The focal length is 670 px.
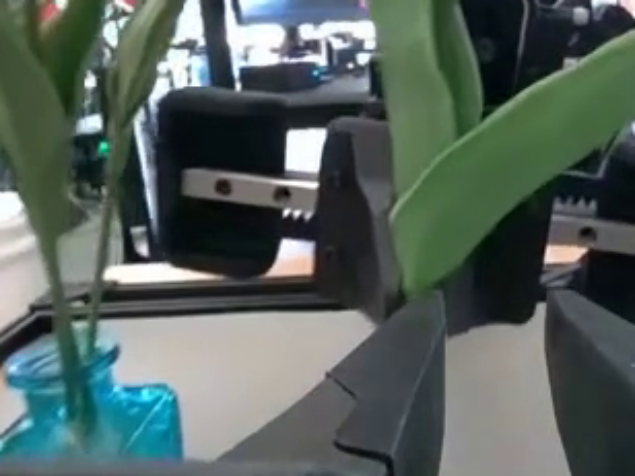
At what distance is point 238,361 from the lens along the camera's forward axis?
581 mm

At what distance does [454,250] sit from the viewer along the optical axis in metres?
0.124

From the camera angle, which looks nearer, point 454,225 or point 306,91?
point 454,225

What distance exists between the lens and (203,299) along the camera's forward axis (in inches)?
27.52

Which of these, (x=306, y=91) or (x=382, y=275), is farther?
(x=306, y=91)

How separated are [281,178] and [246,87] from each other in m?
1.060

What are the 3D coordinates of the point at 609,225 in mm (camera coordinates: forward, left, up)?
(202, -94, 4)

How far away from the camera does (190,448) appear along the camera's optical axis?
471 millimetres

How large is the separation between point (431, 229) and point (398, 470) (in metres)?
0.066

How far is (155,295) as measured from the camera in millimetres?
727

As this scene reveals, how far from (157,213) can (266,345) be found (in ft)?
1.250

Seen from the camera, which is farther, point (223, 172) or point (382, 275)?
point (223, 172)

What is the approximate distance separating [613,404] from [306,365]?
1.614ft

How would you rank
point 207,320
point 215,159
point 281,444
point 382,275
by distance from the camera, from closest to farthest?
point 281,444 < point 382,275 < point 215,159 < point 207,320

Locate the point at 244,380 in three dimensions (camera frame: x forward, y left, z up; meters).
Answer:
(0.548, 0.054, -0.112)

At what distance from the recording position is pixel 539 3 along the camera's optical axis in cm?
20.2

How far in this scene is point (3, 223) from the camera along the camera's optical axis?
8.031 feet

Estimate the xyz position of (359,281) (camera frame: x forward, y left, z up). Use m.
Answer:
(0.199, -0.013, -0.013)

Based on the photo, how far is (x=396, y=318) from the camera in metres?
0.091

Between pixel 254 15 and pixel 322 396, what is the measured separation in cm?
111.9

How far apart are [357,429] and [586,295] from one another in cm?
17.9

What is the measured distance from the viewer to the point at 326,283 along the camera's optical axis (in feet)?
0.705

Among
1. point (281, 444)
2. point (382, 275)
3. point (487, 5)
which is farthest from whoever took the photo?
point (487, 5)
